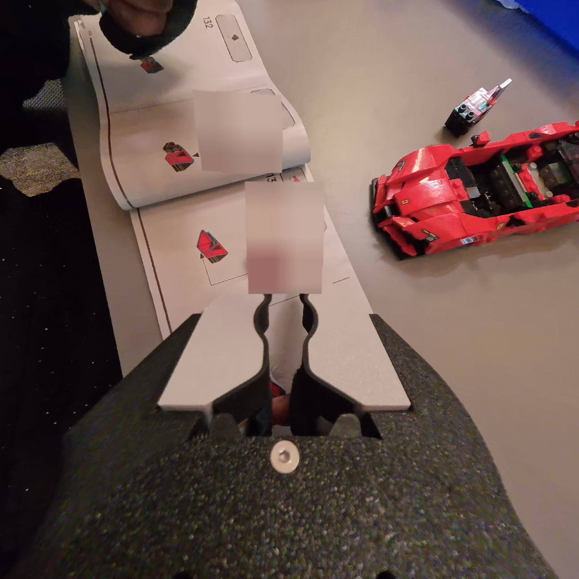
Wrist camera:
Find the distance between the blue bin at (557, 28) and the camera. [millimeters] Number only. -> 217
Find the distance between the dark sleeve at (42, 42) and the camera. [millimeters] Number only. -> 160
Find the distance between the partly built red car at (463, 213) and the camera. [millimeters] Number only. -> 150
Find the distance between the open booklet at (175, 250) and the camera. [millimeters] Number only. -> 156
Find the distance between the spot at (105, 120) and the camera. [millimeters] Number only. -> 167
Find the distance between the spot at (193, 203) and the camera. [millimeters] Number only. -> 165
